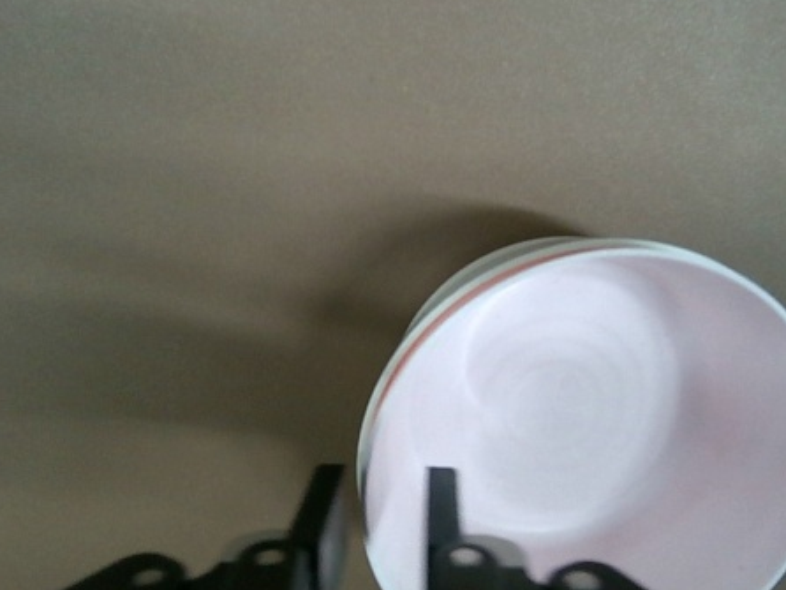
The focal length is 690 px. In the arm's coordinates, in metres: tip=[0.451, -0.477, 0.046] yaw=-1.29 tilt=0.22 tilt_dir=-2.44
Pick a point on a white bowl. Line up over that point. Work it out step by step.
White bowl: at (624, 402)
Where the gripper would land: (385, 533)
Offset right in the picture ≈ 0.071 m
Offset up in the picture ≈ 0.013 m
Picture right, in the arm's axes = (cos(yaw), sin(yaw)) = (cos(-1.29), sin(-1.29)) = (0.277, -0.961)
Picture up, in the arm's axes = (-sin(yaw), cos(yaw)) = (0.961, 0.277)
Move = offset right × picture right + offset up × picture up = 0.071 × (0.277, -0.961) + 0.013 × (0.961, 0.277) = (0.032, -0.065) m
New position = tip + move = (0.451, -0.477) + (0.032, -0.065) = (0.483, -0.542) m
Distance to move = √(0.032² + (-0.065)²) = 0.072 m
Already lined up (within 0.02 m)? 0.072 ≥ 0.02, so no
